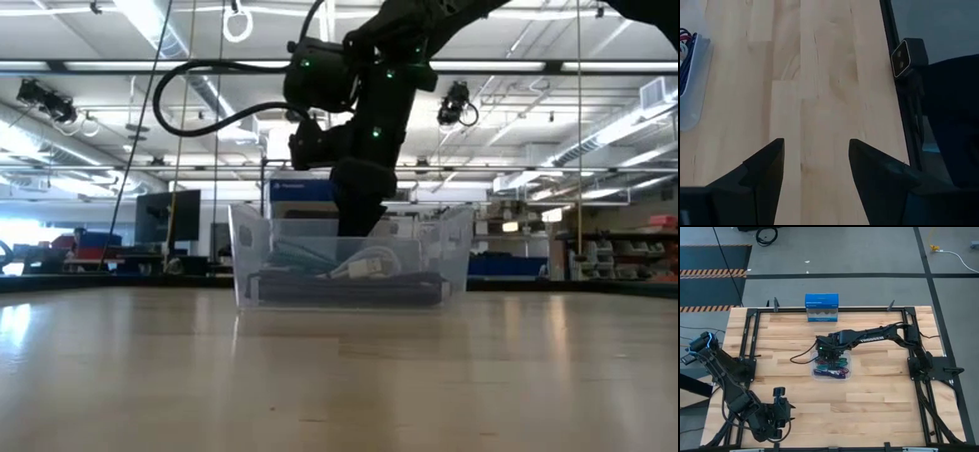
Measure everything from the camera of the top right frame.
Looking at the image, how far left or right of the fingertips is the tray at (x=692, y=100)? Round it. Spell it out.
Eighteen centimetres left.

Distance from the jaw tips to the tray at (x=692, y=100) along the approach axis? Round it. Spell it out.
Twenty-one centimetres.

